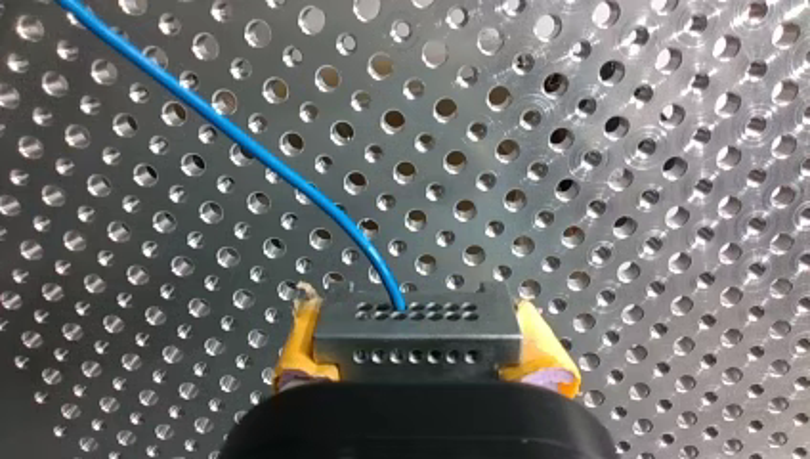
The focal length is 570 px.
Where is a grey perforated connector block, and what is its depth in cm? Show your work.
Position in the image: (447, 339)
Edges: (316, 334), (518, 331)
Span in the image = sqrt((518 - 316)**2 + (334 - 331)**2) = 202 px
Actual span ~ 4.2 cm
Distance = focal length * actual span / span in the image = 570 * 4.2 / 202 = 11.9 cm
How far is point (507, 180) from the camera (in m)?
0.22
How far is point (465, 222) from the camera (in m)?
0.23
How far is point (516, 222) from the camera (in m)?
0.23
